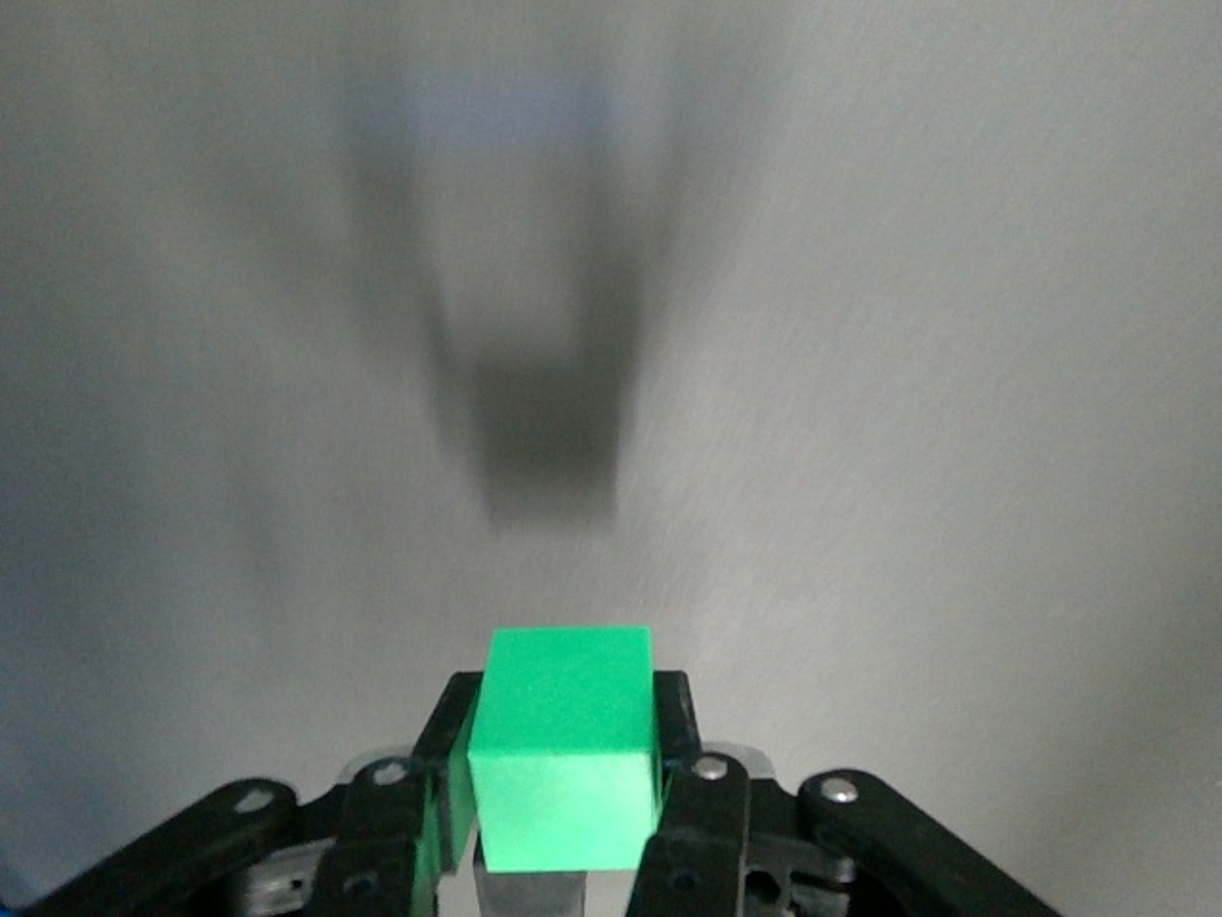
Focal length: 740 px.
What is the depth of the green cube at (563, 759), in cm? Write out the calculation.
Actual size ≈ 4.8 cm
Endpoints: (559, 626), (568, 871)
Size in the image = √((568 − 559)² + (871 − 626)²) = 245 px
Distance from the camera = focal length × actual size / size in the image = 740 × 4.8 / 245 = 14.5 cm
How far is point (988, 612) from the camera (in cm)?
22.3
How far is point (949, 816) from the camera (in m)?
0.269
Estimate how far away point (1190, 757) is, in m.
0.251
